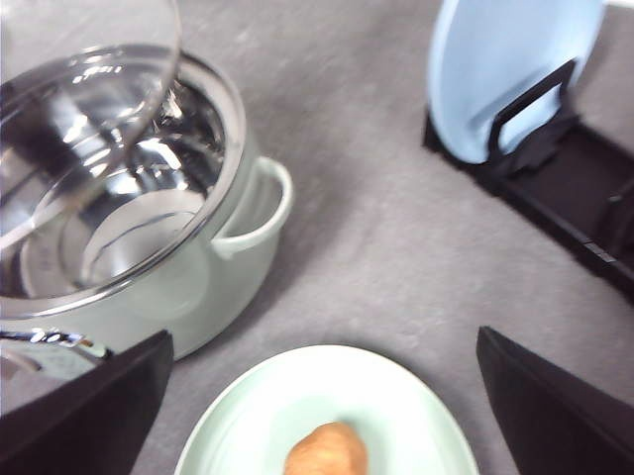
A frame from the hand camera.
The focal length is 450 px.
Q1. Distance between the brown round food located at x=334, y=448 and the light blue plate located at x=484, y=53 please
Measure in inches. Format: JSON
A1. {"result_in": 12.8}

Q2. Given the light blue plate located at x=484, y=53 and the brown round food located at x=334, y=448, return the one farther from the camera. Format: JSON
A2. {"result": "light blue plate"}

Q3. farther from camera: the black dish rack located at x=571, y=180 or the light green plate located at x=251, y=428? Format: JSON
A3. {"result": "black dish rack"}

